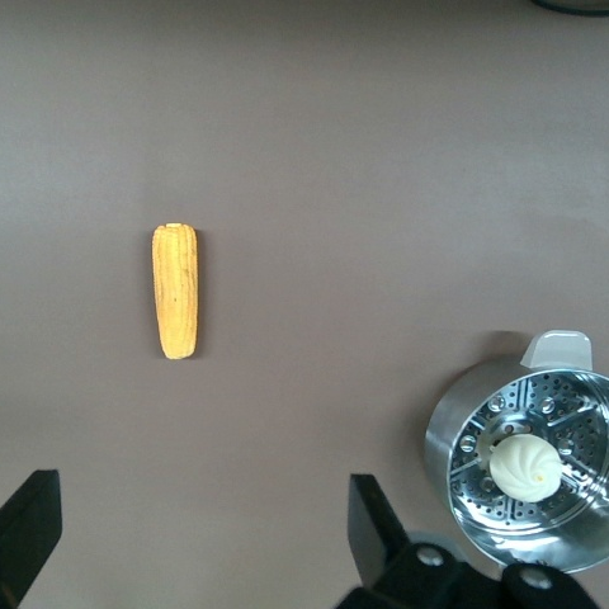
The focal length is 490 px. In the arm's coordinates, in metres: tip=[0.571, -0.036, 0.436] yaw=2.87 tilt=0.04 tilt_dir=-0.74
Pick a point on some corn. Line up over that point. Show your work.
Corn: at (175, 259)
Spot straight below the gripper: (241, 320)
Offset right in the picture ≈ -0.072 m
Offset up in the picture ≈ 0.075 m
Picture right, in the arm's axes = (cos(yaw), sin(yaw)) = (cos(2.87), sin(2.87)) = (-0.963, 0.268)
Picture up, in the arm's axes = (-sin(yaw), cos(yaw)) = (-0.268, -0.963)
Move = offset right × picture right + offset up × picture up = -0.072 × (-0.963, 0.268) + 0.075 × (-0.268, -0.963) = (0.049, -0.092) m
Target = tip + move = (0.571, -0.036) + (0.049, -0.092) = (0.620, -0.128) m
Length of the move = √(0.049² + (-0.092)²) = 0.104 m
Lined up already (within 0.02 m)? 0.104 ≥ 0.02, so no
